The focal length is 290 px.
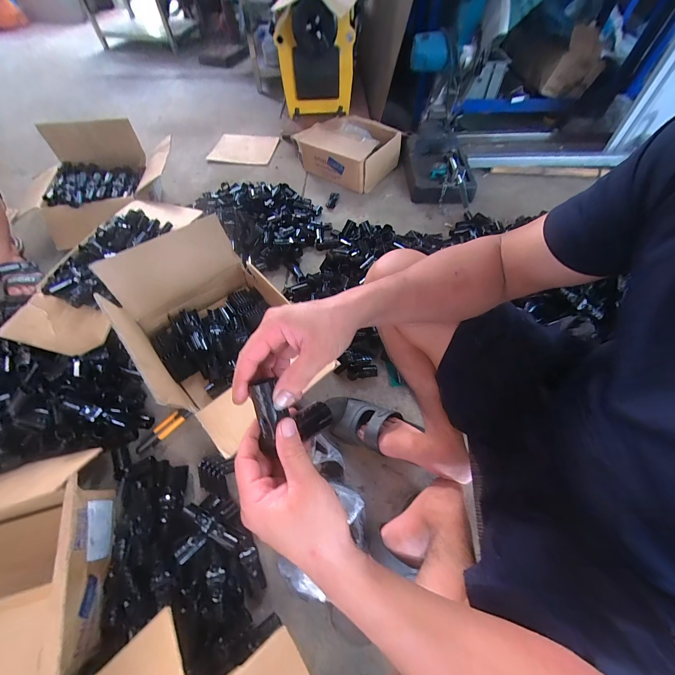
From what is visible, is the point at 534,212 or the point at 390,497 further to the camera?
the point at 534,212

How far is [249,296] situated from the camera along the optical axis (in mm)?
851

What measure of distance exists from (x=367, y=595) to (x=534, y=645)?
5.62 inches

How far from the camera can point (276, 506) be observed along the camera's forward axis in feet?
0.83

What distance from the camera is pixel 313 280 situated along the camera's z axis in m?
0.93

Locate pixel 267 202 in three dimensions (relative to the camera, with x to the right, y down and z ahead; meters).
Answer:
(-0.271, -0.519, 1.130)

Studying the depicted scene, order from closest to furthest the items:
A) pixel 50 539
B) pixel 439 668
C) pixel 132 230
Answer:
pixel 439 668
pixel 50 539
pixel 132 230

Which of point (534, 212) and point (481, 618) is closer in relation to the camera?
point (481, 618)

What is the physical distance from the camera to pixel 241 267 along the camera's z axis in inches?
33.45

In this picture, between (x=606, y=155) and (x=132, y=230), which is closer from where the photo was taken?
(x=132, y=230)

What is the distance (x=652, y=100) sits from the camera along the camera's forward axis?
4.384 feet

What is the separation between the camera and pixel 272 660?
442 mm

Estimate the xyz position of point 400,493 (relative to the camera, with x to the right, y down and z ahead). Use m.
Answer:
(0.143, 0.353, 0.662)

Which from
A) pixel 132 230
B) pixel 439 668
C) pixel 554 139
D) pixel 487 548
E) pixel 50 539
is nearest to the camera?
pixel 439 668

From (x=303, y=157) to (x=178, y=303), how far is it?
3.283 ft

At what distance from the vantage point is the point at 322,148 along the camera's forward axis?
48.34 inches

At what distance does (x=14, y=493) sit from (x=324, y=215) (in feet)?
3.77

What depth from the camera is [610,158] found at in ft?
4.73

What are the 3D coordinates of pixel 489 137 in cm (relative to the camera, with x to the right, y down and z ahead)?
(81.0, -106.3, 156.5)

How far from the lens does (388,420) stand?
2.321 ft

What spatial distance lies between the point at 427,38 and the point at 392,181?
1.668ft

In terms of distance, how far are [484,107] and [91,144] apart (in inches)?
76.36

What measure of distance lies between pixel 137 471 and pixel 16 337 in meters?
0.52
